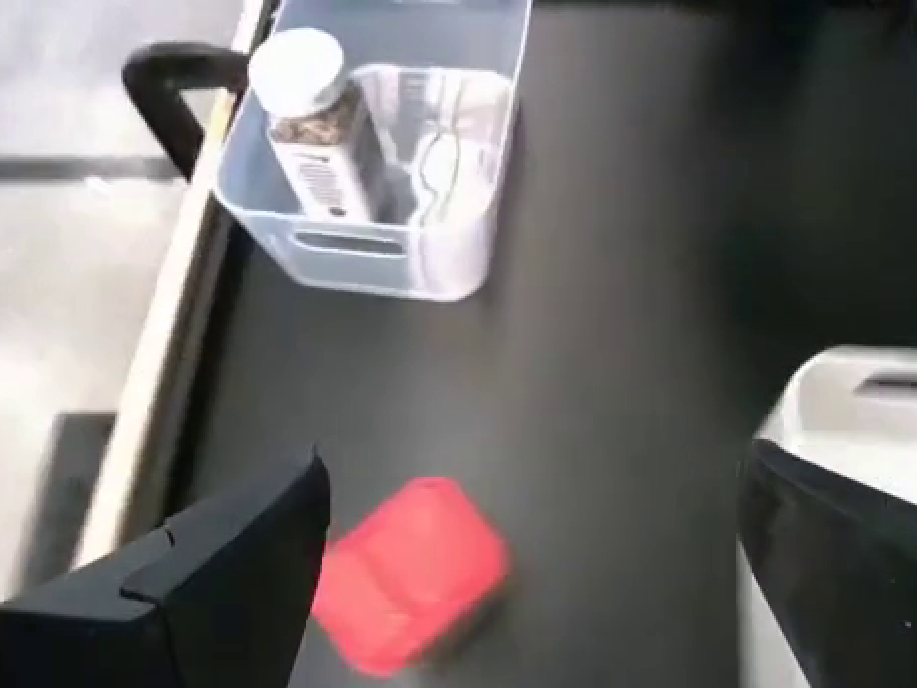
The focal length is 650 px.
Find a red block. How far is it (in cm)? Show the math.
Pixel: (408, 569)
Edge pixels: (329, 635), (484, 517)
Span in the image = √((484 - 329)² + (635 - 517)²) = 195 px
Actual span ≈ 7.9 cm
Depth = focal length · actual span / span in the image = 650 · 7.9 / 195 = 26.3 cm
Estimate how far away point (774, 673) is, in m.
0.289
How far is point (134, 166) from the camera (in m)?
1.591
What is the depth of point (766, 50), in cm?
46.0
